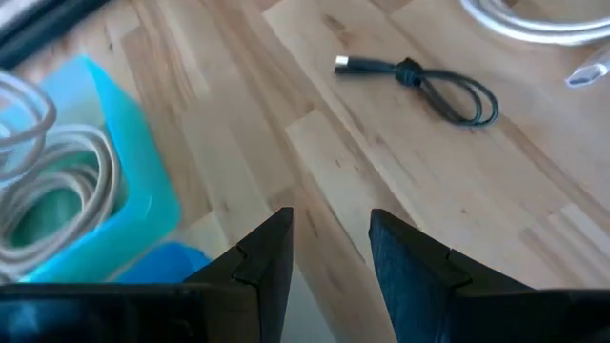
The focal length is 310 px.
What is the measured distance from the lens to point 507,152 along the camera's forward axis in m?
0.218

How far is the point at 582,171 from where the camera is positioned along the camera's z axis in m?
0.200

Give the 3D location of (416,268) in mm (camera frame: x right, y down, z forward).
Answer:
(25, 21, 70)

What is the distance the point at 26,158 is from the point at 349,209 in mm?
326

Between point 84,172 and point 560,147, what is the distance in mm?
418

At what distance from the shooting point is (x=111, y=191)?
274 mm

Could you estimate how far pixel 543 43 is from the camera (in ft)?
0.782

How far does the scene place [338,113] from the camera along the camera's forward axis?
268 mm

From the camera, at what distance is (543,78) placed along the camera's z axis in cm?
22.9

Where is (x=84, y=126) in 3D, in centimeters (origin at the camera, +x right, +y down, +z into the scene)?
(-22.7, -4.9, 31.1)

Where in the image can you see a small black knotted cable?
(431, 81)

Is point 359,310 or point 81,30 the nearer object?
point 359,310

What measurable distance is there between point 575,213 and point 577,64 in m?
0.115

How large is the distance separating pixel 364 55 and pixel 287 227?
23.7cm

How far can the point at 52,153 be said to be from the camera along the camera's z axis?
31.6cm

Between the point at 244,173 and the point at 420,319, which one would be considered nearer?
the point at 420,319

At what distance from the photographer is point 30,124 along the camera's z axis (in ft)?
0.974

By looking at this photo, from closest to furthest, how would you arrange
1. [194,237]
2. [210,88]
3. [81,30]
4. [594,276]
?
[594,276]
[194,237]
[210,88]
[81,30]
